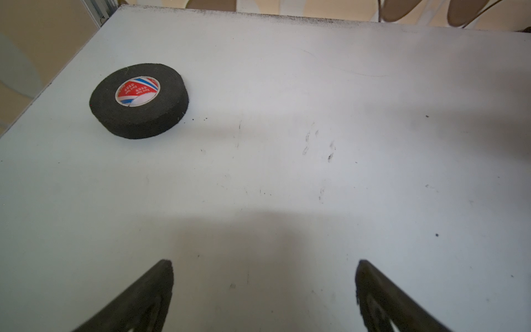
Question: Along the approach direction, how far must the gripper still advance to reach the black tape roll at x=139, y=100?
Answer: 129 millimetres.

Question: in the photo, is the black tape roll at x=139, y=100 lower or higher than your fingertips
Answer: Higher.

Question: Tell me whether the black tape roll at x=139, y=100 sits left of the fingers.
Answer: Yes.

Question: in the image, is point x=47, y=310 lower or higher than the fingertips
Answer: Lower.

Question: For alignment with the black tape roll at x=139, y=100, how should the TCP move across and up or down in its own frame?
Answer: Left 125 millimetres, up 59 millimetres.

